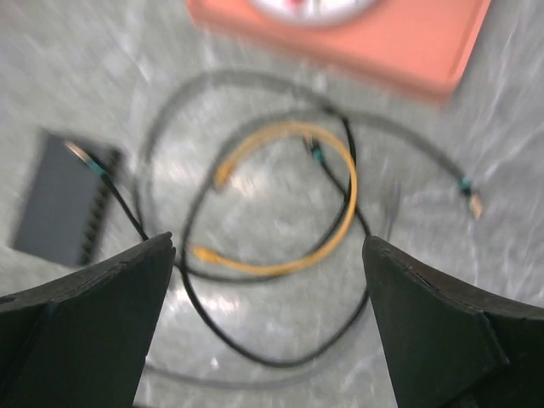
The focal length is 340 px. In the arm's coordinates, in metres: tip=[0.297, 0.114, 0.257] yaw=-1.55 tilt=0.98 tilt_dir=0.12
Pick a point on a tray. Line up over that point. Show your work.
Tray: at (408, 42)
Spot straight below the gripper: (307, 239)
Error right in the image ≈ 0.119 m
Error up in the image ≈ 0.227 m
Image right, in the arm's axes = (cos(yaw), sin(yaw)) = (cos(-1.55), sin(-1.55)) = (0.021, -1.000)
Image up, in the arm's axes = (-sin(yaw), cos(yaw)) = (1.000, 0.021)
Move = error right × image right + error up × image up = 0.119 × (0.021, -1.000) + 0.227 × (1.000, 0.021) = (0.229, -0.114) m
Target = tip + move = (0.297, 0.114) + (0.229, -0.114) = (0.526, 0.000) m
Length of the move = √(0.229² + (-0.114)²) = 0.256 m
Already lined up (within 0.02 m)? 0.256 ≥ 0.02, so no
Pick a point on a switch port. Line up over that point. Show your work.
Switch port: at (95, 217)
Spot straight below the gripper: (307, 239)
Error right in the image ≈ -0.266 m
Error up in the image ≈ 0.026 m
Image right, in the arm's axes = (cos(yaw), sin(yaw)) = (cos(-1.55), sin(-1.55)) = (0.021, -1.000)
Image up, in the arm's axes = (-sin(yaw), cos(yaw)) = (1.000, 0.021)
Move = error right × image right + error up × image up = -0.266 × (0.021, -1.000) + 0.026 × (1.000, 0.021) = (0.020, 0.267) m
Target = tip + move = (0.297, 0.114) + (0.020, 0.267) = (0.317, 0.381) m
Length of the move = √(0.020² + 0.267²) = 0.268 m
Already lined up (within 0.02 m)? 0.268 ≥ 0.02, so no
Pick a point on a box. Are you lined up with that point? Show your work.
Box: at (60, 200)
Spot straight below the gripper: (307, 239)
Error right in the image ≈ -0.304 m
Error up in the image ≈ 0.045 m
Image right, in the arm's axes = (cos(yaw), sin(yaw)) = (cos(-1.55), sin(-1.55)) = (0.021, -1.000)
Image up, in the arm's axes = (-sin(yaw), cos(yaw)) = (1.000, 0.021)
Move = error right × image right + error up × image up = -0.304 × (0.021, -1.000) + 0.045 × (1.000, 0.021) = (0.039, 0.305) m
Target = tip + move = (0.297, 0.114) + (0.039, 0.305) = (0.336, 0.419) m
Length of the move = √(0.039² + 0.305²) = 0.307 m
Lined up (within 0.02 m)? 0.307 ≥ 0.02, so no
